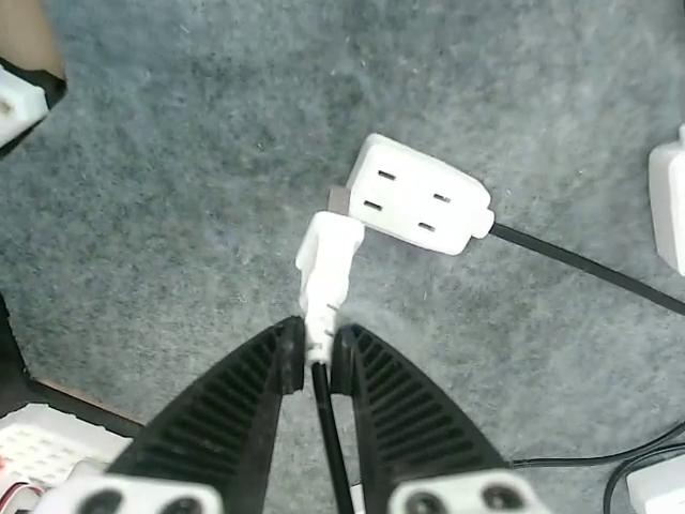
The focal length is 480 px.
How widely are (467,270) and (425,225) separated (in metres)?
0.040

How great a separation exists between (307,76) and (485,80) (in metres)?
0.064

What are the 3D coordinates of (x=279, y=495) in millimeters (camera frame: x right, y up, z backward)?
(-41, -134, -274)

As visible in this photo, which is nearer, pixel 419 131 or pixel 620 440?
pixel 419 131

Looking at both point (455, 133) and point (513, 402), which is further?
point (513, 402)

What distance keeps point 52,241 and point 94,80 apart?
2.84 inches

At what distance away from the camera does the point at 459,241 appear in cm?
18.1

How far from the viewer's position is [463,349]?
8.92 inches

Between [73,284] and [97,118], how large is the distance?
0.077 metres

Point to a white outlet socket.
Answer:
(420,196)

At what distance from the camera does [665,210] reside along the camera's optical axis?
0.181m

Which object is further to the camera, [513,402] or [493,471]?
[513,402]

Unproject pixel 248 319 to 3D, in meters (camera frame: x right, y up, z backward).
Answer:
(-0.048, -0.028, -0.221)

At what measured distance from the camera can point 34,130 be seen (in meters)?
0.180

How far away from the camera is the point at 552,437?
0.250 m

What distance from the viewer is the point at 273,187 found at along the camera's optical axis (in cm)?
19.2

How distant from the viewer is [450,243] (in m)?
0.181

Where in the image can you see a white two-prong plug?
(329,251)

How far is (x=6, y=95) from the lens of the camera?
169mm
